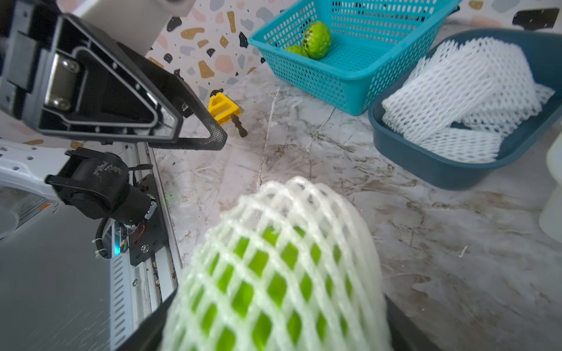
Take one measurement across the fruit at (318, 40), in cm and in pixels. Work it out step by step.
Actual span ≈ 6.7 cm
Opposite edges: (304, 35), (330, 45)
Span in the image = √((330 − 304)² + (45 − 35)²) = 28 px
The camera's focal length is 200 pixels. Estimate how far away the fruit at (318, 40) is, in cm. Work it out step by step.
Depth = focal length × actual span / span in the image = 200 × 6.7 / 28 = 47.9 cm
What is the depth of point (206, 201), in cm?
37.9
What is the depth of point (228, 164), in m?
0.415
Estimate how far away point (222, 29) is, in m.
0.585
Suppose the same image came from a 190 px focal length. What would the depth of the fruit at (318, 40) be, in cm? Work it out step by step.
Depth = focal length × actual span / span in the image = 190 × 6.7 / 28 = 45.5 cm
